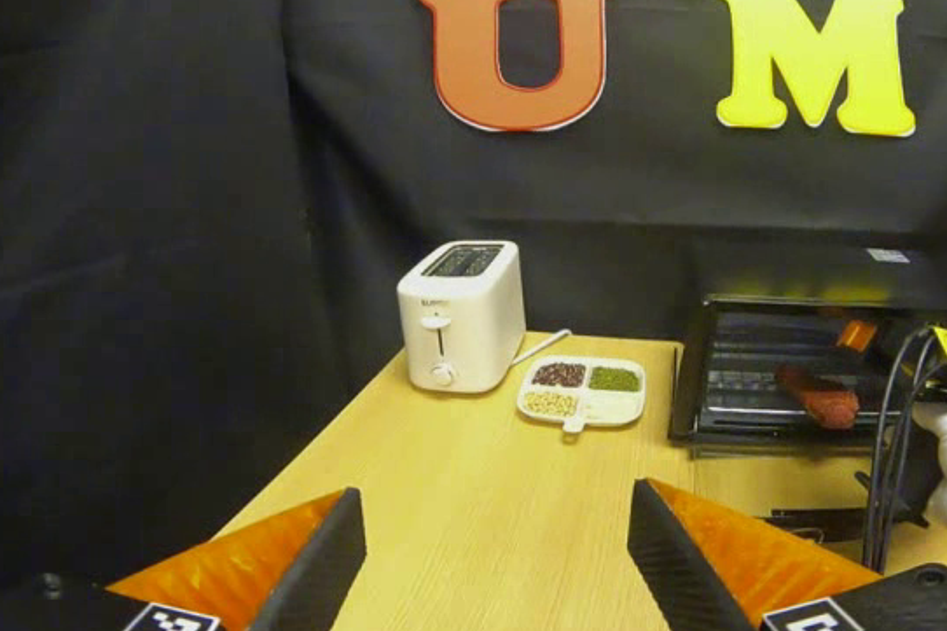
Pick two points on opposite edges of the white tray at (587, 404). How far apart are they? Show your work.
Actual size ≈ 15.2 cm
Edges: (516, 395), (645, 395)
Apparent size = 645 - 516 = 129 px
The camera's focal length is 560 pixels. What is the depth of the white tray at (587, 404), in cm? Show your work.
Distance = focal length * actual size / apparent size = 560 * 15.2 / 129 = 66.0 cm
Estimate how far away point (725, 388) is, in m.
0.567
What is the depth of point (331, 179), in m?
0.891
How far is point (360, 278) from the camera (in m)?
0.956
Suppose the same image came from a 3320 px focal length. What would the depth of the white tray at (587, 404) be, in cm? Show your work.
Distance = focal length * actual size / apparent size = 3320 * 15.2 / 129 = 391.2 cm
